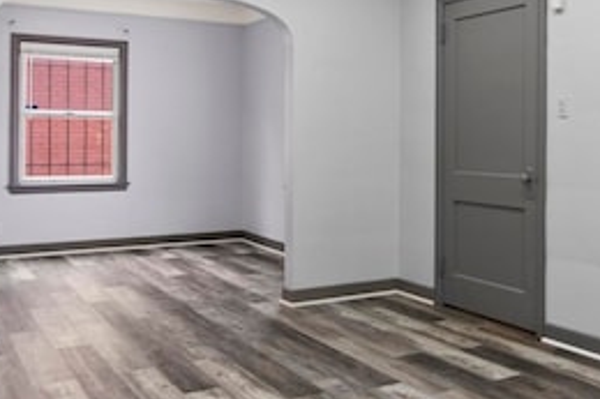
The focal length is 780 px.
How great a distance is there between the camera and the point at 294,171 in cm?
566

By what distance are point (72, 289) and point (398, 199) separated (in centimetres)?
263

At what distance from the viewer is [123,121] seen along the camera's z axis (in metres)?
8.34

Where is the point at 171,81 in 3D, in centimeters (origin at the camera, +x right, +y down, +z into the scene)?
(-133, -127, 849)

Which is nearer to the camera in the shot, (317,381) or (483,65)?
(317,381)

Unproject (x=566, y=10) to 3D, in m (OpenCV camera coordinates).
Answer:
(1.55, -1.10, 4.27)

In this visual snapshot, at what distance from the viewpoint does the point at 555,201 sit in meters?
4.44

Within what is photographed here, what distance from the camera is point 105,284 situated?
6.61 meters

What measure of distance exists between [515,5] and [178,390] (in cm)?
296

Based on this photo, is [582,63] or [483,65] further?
[483,65]

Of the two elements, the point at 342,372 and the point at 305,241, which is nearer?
the point at 342,372

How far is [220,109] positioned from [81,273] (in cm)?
248

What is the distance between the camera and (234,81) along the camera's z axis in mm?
8760

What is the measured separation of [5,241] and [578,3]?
5962mm

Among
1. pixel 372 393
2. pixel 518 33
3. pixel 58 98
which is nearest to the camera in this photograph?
pixel 372 393

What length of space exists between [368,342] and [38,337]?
1.98 meters

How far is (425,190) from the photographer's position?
5674 millimetres

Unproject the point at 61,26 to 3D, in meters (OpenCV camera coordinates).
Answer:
(-2.33, -1.74, 8.00)

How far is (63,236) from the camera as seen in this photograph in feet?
26.9

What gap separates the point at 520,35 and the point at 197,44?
4.65 meters

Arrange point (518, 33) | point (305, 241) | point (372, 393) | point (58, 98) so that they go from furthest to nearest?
point (58, 98) → point (305, 241) → point (518, 33) → point (372, 393)

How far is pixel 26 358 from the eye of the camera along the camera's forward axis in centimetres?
456

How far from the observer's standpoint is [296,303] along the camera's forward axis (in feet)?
18.7
